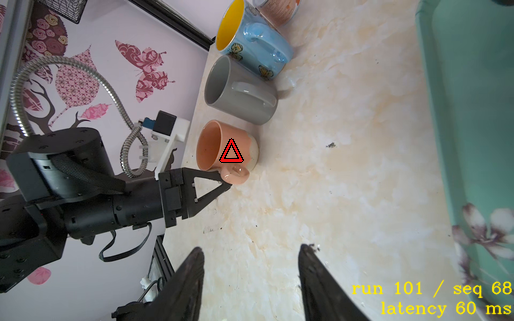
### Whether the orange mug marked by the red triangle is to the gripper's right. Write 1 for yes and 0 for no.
0

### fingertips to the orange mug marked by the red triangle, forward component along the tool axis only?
20.0 centimetres

